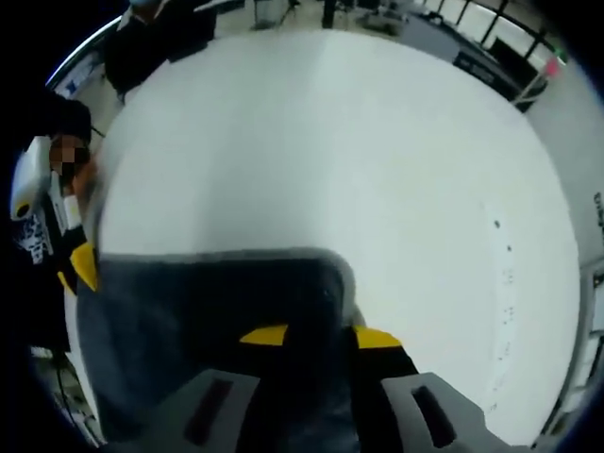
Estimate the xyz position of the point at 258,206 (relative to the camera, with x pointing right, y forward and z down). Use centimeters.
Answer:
(-4.4, 14.7, -2.2)

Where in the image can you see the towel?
(208, 302)

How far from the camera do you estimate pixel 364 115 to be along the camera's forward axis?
0.602 feet

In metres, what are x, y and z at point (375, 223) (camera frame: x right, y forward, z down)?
(0.046, 0.150, -0.010)

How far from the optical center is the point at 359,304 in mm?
132

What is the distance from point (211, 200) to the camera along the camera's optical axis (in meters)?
0.145

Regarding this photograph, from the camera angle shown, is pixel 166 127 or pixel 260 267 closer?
pixel 260 267

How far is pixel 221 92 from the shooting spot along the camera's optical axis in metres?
0.188

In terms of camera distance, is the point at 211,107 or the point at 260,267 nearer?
the point at 260,267

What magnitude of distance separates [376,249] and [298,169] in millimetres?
89

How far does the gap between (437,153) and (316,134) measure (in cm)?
13.4

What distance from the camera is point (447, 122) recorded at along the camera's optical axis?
20.0cm

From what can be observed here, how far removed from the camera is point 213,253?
13.2cm

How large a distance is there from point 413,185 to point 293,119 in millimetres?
133

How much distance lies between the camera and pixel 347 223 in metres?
0.148

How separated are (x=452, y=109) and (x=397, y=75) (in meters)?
0.104

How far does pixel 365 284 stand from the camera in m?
0.136

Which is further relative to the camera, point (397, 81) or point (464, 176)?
point (397, 81)
